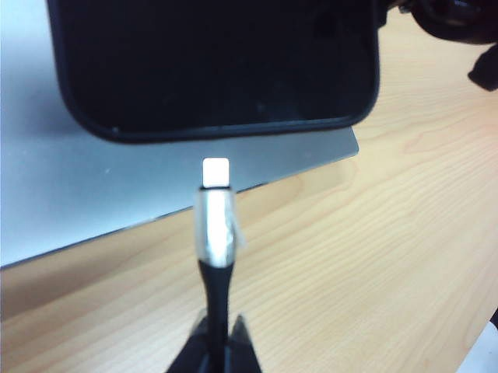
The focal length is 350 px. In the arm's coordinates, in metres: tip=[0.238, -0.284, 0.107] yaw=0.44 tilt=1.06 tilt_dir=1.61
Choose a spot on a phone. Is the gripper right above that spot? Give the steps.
Phone: pixel (218, 62)
Where the gripper would land: (129, 333)
Gap right in the image: about -0.025 m (measured parallel to the ground, though from here the point appears right of the landing spot)
Gap up in the image: about 0.053 m
Image right, in the arm's axes = (cos(yaw), sin(yaw)) = (cos(0.44), sin(0.44)) = (0.905, 0.426)
Image up, in the arm's axes = (-sin(yaw), cos(yaw)) = (-0.426, 0.905)
Move = gap right * image right + gap up * image up = -0.025 * (0.905, 0.426) + 0.053 * (-0.426, 0.905) = (-0.045, 0.037) m
New position = tip + move = (0.238, -0.284) + (-0.045, 0.037) = (0.193, -0.247) m
Length of the move = sqrt((-0.045)^2 + 0.037^2) = 0.058 m
Lined up (within 0.02 m)? 0.058 >= 0.02, so no
